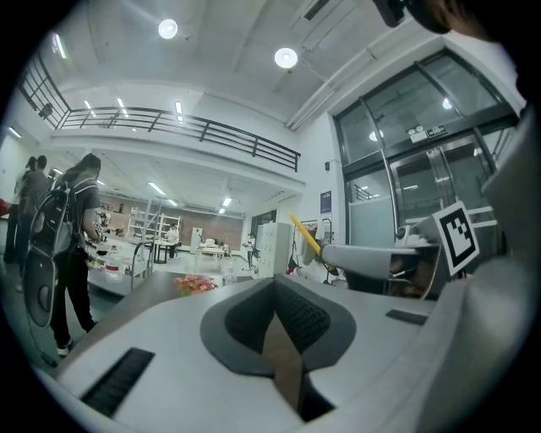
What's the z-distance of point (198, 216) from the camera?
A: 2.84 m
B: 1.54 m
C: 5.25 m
C
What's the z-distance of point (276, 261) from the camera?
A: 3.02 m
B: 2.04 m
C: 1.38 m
A
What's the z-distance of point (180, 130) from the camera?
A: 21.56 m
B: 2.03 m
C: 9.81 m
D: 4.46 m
B
